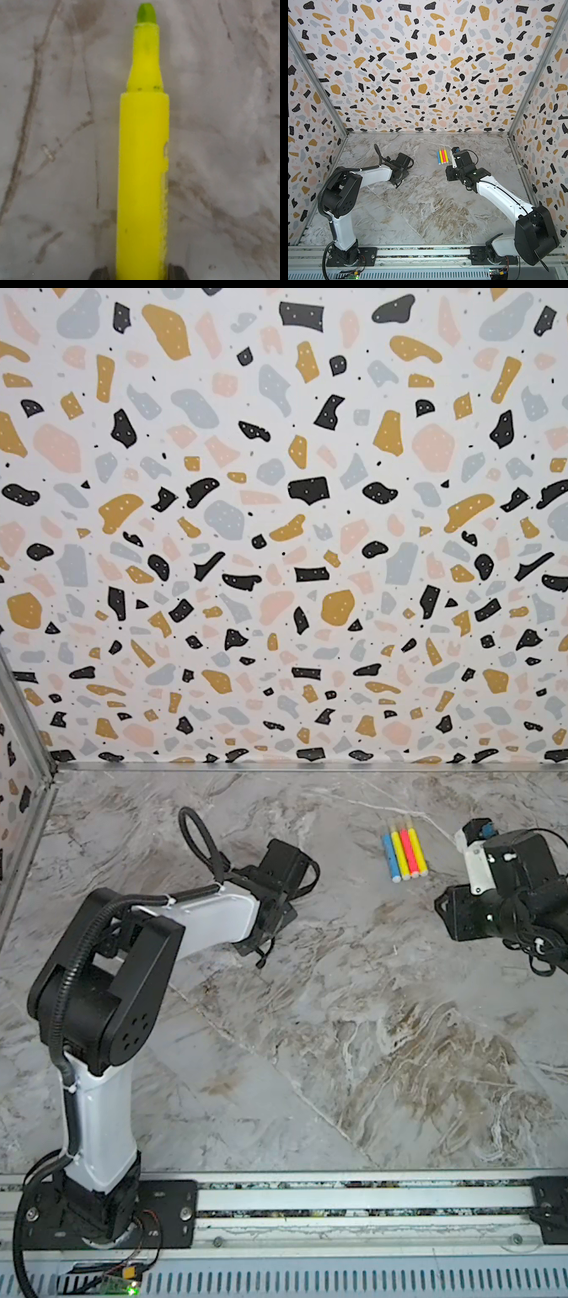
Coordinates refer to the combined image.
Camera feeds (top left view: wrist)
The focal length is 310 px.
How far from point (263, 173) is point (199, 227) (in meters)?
0.029

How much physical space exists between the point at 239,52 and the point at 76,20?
0.187 feet

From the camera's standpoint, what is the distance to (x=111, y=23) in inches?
3.83

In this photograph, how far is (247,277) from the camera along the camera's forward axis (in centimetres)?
11.2

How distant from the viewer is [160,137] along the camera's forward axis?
3.58 inches

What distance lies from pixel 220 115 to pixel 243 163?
0.018m

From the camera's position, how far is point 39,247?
0.097 metres

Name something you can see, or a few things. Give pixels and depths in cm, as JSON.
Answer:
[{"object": "uncapped yellow pen", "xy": [142, 179], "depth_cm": 9.0}]

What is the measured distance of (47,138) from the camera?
96mm

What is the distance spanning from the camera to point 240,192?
11.0cm

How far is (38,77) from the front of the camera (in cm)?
9.4

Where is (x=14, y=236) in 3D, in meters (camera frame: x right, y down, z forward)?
(-0.038, 0.027, 0.096)

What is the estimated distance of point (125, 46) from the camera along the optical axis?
0.324 ft

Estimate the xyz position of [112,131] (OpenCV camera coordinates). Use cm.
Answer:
(-0.9, -0.3, 9.9)

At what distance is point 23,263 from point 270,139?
90mm
